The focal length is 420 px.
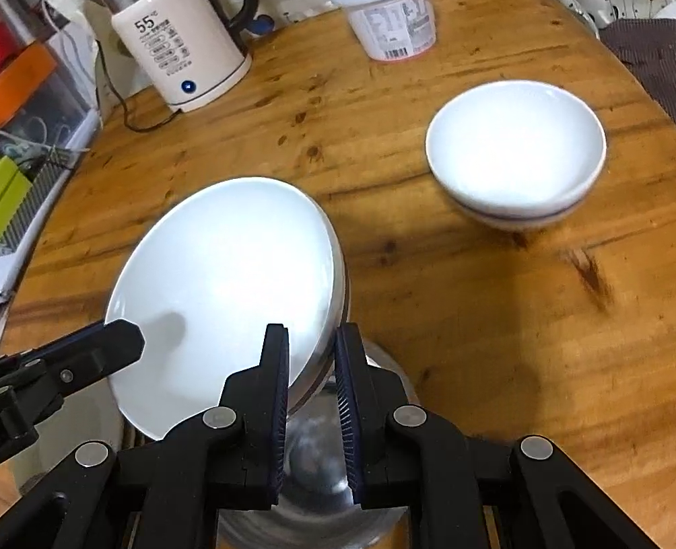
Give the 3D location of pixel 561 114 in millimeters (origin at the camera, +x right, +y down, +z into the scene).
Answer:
(148, -99, 225)

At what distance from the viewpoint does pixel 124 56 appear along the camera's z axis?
0.649 meters

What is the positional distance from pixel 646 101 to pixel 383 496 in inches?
14.64

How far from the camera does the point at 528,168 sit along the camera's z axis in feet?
0.821

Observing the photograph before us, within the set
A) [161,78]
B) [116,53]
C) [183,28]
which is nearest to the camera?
[183,28]

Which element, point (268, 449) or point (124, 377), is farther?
point (124, 377)

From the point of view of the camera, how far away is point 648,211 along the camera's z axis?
22.1cm

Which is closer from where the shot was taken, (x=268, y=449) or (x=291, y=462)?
(x=268, y=449)

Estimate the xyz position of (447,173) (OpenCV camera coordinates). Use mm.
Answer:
(64, -57, 228)

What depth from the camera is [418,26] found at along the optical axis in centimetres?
37.1

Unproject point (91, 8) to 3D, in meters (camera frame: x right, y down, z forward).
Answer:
(-0.402, -0.431, 0.486)

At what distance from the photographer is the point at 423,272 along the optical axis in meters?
0.266

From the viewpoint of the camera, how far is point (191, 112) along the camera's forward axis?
1.698 ft

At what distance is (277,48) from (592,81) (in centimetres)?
43.8

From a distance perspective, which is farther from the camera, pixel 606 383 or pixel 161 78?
pixel 161 78

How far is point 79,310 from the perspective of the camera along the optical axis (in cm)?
37.4

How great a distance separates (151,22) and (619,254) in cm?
54.2

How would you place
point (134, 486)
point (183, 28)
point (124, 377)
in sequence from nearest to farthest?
point (134, 486)
point (124, 377)
point (183, 28)

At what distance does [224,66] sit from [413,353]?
1.506 ft

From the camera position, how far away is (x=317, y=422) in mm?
234

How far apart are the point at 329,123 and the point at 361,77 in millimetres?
80

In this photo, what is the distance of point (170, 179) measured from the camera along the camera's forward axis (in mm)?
439

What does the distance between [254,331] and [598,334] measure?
0.613 ft
